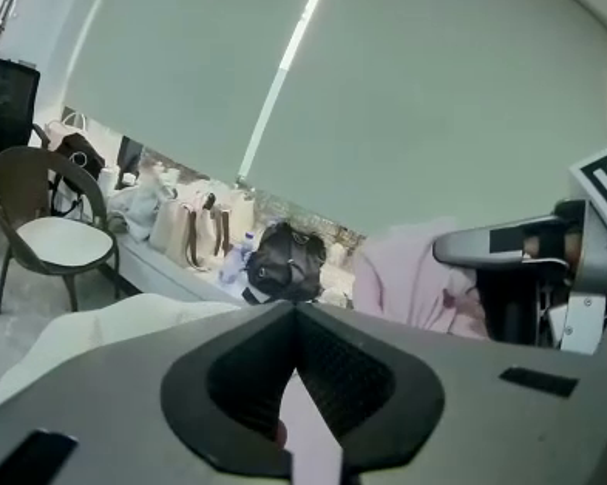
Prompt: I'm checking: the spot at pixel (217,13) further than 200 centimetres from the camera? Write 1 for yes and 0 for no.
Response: 0

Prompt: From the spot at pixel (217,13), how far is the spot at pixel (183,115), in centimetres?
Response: My estimate is 55.8 centimetres.

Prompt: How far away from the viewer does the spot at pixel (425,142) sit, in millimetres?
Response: It's about 813 millimetres away.

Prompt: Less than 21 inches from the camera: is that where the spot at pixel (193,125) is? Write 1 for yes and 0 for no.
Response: 0

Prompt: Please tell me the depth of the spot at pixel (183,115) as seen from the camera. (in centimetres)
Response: It's about 91.9 centimetres away.

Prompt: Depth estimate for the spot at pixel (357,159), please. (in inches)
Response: Roughly 34.4 inches from the viewpoint.

